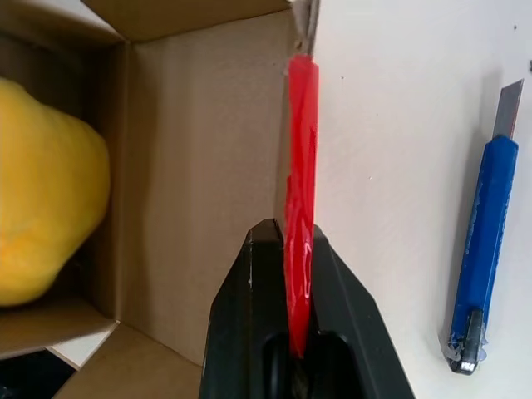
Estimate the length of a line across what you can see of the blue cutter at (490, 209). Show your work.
Physical span ≈ 15.0 cm
Edges: (462, 373), (513, 83)
Span in the image = √((513 - 462)² + (373 - 83)²) = 294 px
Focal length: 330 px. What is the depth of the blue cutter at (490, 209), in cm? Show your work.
Depth = focal length × physical span / span in the image = 330 × 15.0 / 294 = 16.8 cm
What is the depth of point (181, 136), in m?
0.146
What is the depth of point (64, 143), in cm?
12.9
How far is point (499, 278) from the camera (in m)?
0.169
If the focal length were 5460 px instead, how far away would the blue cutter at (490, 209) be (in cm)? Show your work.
Depth = focal length × physical span / span in the image = 5460 × 15.0 / 294 = 278.6 cm
